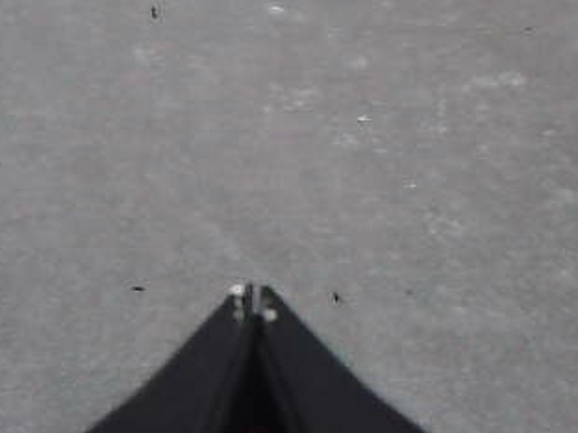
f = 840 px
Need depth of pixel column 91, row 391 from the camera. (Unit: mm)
It's roughly 272 mm from the lens.
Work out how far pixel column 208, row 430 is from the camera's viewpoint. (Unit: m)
About 0.090 m from the camera.
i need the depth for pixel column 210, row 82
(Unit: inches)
Pixel column 210, row 82 sits about 17.4 in away.
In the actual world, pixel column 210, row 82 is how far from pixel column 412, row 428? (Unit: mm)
The distance is about 367 mm.
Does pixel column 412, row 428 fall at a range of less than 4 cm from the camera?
No
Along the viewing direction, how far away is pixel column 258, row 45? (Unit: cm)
Its depth is about 48.2 cm.
